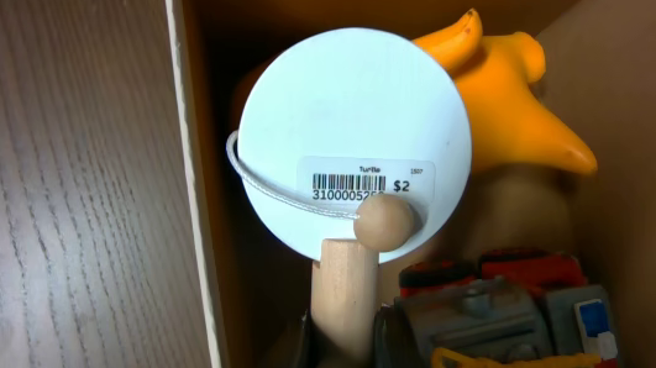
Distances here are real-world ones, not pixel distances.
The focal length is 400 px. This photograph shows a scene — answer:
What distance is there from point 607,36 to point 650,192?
2.88 inches

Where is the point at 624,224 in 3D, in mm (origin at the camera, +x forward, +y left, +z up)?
(186, -142, -19)

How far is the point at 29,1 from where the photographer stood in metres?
0.205

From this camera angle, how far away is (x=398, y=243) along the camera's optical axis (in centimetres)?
7.7

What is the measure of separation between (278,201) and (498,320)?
0.325ft

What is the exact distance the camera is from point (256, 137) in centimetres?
8.3

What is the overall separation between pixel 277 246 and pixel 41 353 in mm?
116

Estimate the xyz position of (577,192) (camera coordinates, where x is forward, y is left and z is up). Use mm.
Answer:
(212, -136, -4)

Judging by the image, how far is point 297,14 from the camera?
0.525 ft

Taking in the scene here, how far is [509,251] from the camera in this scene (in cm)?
19.6

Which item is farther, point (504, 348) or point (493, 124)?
point (493, 124)

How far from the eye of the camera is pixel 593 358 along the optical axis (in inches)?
5.31

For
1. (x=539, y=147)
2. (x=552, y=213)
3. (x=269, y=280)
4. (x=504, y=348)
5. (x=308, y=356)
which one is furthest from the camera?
(x=552, y=213)

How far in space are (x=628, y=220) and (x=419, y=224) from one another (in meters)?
0.161

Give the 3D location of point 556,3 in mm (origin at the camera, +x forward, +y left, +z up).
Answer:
(188, -109, 86)

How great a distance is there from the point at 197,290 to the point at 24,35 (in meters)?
0.152

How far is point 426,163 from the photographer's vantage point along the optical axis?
0.269 ft

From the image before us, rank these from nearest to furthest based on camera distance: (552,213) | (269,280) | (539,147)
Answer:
(539,147)
(269,280)
(552,213)

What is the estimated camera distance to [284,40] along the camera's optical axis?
0.176 meters

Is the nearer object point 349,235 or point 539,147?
point 349,235

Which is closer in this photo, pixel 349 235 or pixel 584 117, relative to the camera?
pixel 349 235

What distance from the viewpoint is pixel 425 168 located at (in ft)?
0.269

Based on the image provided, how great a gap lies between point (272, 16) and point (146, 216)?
0.364 feet
